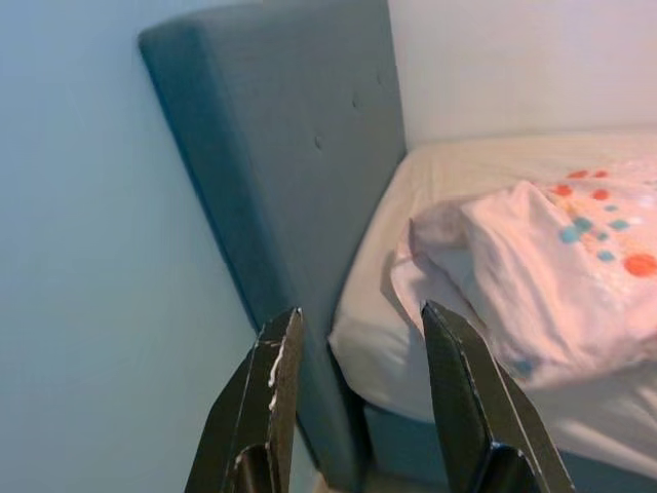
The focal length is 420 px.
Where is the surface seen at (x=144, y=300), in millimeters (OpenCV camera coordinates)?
(-189, 55, 425)

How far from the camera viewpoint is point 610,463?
581 mm

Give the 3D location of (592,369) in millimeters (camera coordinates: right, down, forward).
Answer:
(257, 120, 407)

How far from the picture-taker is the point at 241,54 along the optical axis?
0.451m

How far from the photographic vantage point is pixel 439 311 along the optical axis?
0.341 feet

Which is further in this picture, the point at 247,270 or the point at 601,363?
the point at 247,270

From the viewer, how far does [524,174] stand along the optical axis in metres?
0.970

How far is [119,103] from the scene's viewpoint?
1.319ft

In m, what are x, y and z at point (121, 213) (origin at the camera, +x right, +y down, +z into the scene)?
(-0.201, -0.032, 0.402)

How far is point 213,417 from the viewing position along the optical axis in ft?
0.250

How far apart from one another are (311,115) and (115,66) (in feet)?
0.942

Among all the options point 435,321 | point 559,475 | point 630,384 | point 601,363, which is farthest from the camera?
point 630,384

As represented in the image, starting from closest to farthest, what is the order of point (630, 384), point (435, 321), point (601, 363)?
point (435, 321)
point (601, 363)
point (630, 384)

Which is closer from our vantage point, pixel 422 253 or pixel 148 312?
pixel 148 312

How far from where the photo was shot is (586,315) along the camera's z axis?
0.427 m

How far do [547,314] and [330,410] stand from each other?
1.381ft

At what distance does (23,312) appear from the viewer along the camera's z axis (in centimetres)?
31.5

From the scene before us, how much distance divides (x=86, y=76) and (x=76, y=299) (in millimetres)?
196

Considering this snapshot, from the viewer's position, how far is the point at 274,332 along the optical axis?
0.099 m

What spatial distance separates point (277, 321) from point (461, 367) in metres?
0.045

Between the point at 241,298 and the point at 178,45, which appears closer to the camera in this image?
the point at 178,45

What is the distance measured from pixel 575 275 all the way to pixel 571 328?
0.210ft

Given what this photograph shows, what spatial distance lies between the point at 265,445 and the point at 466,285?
0.512m
